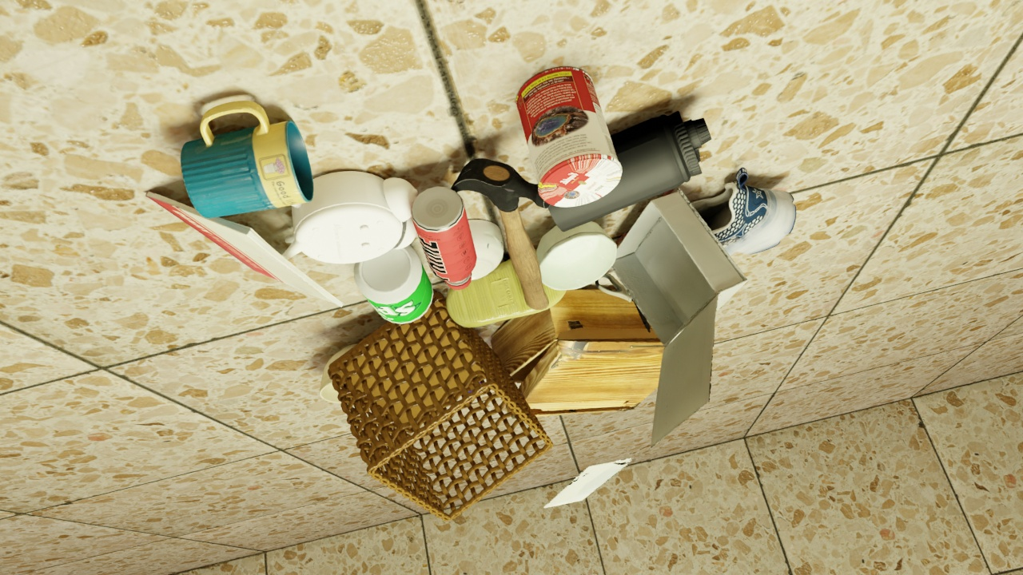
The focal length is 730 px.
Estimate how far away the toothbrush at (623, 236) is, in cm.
106.3
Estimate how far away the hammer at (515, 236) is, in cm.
93.7
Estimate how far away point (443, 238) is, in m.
0.87
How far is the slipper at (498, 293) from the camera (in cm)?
111.2
